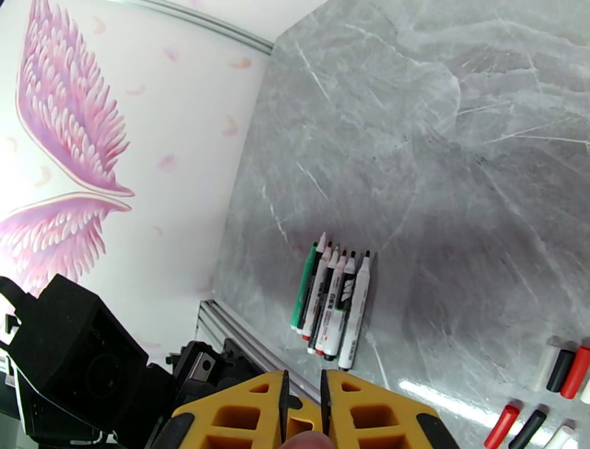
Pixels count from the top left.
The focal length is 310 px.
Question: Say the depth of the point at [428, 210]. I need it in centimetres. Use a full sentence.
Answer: Measured from the camera, the point at [428, 210] is 29.3cm away.

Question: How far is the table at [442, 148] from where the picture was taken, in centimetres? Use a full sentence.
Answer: In this image, the depth of the table at [442, 148] is roughly 28.8cm.

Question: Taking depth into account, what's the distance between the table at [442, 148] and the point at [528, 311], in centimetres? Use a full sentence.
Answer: A string stretched from the table at [442, 148] to the point at [528, 311] would measure 18.1cm.

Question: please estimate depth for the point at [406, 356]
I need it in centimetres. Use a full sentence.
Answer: The point at [406, 356] has a depth from the camera of 27.4cm.

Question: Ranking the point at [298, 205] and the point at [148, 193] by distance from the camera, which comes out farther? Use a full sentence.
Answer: Given the point at [298, 205] and the point at [148, 193], the farther one from the lens is the point at [148, 193].

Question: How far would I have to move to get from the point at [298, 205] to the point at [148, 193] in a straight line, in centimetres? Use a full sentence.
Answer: A string stretched from the point at [298, 205] to the point at [148, 193] would measure 41.6cm.

